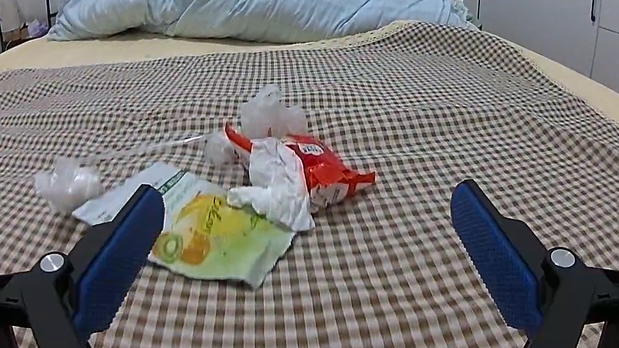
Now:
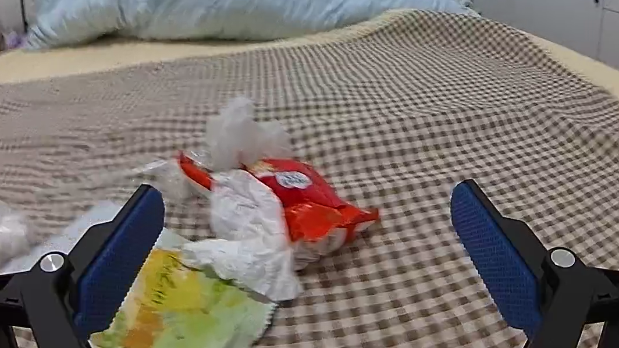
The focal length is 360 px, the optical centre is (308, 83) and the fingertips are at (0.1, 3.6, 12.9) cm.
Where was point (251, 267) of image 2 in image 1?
[279, 204]
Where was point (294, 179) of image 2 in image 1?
[310, 148]
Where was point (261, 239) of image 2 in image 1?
[287, 186]
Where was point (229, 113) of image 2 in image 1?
[262, 97]
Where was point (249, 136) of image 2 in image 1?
[277, 116]
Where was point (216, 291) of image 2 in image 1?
[252, 222]
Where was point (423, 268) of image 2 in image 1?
[405, 216]
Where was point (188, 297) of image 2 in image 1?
[231, 226]
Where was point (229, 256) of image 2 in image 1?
[263, 197]
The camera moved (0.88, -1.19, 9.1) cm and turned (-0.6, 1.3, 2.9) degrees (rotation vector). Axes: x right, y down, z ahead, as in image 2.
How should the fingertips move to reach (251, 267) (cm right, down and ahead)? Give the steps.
Same point in image 1: (279, 204)
Lens distortion: too large to triangulate
Estimated depth ≈ 19.2 cm
Right of the camera ≈ -3.4 cm
Down from the camera ≈ 11.0 cm
From the fingertips = (right, down, depth) − fingertips = (-3.4, 11.0, 19.2) − (0.1, 3.6, 12.9) = (-3.5, 7.4, 6.3) cm
Between the fingers? no
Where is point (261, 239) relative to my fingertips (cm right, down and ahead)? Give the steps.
Same point in image 1: (287, 186)
Lens distortion: too large to triangulate
Estimated depth ≈ 20.9 cm
Right of the camera ≈ -2.9 cm
Down from the camera ≈ 9.8 cm
From the fingertips = (right, down, depth) − fingertips = (-2.9, 9.8, 20.9) − (0.1, 3.6, 12.9) = (-3.0, 6.2, 8.0) cm
Between the fingers? no
